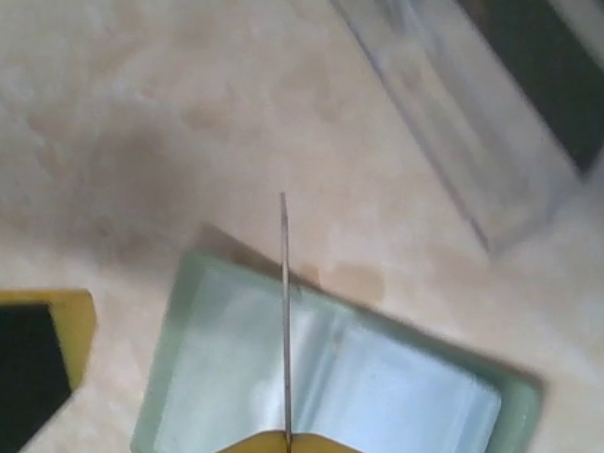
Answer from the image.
**Question:** Which is at less depth: the surface at (73, 3) or the surface at (575, 52)?
**Answer:** surface at (575, 52)

**Question:** Compute the depth of the surface at (513, 144) in camera coordinates. In mm, please. Leave out the unit.
**Answer:** 211

**Question:** Find the depth of the surface at (232, 239). In mm, please. Leave out the unit.
**Answer:** 267

**Question:** How do the surface at (64, 240) and the surface at (467, 378) compare, which is closer to the camera?
**Answer:** surface at (467, 378)

**Question:** What is the true 3D distance from the surface at (232, 239) to the surface at (467, 378)? In mm, please. Leave out the unit.
**Answer:** 121

**Question:** How far is the surface at (399, 421) from where the picture was taken? In mm, please. Leave out the unit.
**Answer:** 219

**Question:** Please estimate how far the surface at (399, 421) lies from the surface at (73, 3). In mm, please. Leave out the unit.
**Answer:** 301

